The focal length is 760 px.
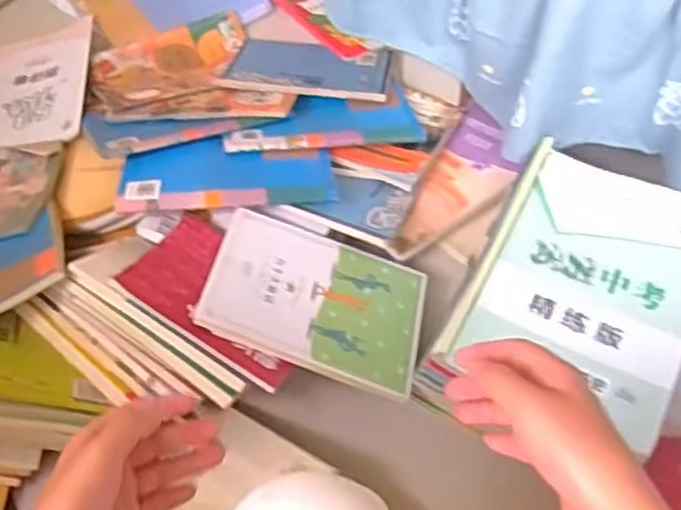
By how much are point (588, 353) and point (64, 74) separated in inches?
33.03

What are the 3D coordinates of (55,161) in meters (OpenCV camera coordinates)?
(-0.391, -0.128, 1.008)

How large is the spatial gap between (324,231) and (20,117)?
51.1 cm

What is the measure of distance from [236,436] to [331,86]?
1.734 ft

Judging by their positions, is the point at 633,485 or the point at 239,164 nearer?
the point at 633,485

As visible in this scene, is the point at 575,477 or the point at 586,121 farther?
the point at 586,121

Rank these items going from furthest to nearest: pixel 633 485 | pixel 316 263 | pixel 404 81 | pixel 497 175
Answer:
pixel 404 81 → pixel 497 175 → pixel 316 263 → pixel 633 485

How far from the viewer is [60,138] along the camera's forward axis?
103.5 cm

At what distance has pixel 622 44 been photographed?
78.4cm

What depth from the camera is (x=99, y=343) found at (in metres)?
0.793

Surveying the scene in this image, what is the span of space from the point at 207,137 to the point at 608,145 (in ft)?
1.614

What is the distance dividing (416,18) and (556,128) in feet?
0.832

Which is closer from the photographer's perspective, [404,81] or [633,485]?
[633,485]

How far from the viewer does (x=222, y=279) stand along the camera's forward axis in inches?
31.71

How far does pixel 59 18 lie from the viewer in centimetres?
123.7

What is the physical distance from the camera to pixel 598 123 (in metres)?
0.888

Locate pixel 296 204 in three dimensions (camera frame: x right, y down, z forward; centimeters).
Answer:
(-5.2, -6.0, 88.8)

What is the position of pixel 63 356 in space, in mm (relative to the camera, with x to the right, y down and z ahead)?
(-294, 108, 797)

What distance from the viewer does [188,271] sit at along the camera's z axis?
0.822 m

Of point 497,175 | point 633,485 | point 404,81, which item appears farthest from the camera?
point 404,81

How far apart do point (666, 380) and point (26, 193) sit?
789 mm

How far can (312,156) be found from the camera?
37.24 inches

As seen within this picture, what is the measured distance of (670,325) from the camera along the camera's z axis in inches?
30.24
